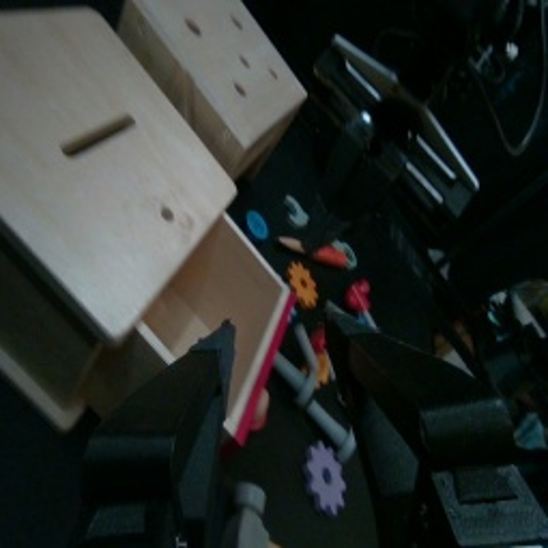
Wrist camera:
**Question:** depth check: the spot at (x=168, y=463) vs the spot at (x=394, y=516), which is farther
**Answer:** spot at (x=394, y=516)

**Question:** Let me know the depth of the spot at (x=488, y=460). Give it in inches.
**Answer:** 2.8

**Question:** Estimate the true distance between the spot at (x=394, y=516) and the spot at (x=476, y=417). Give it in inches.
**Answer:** 1.6

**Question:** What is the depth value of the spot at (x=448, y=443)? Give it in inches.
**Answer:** 2.8

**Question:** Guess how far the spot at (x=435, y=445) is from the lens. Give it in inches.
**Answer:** 2.8

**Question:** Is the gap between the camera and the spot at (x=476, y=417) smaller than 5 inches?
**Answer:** yes

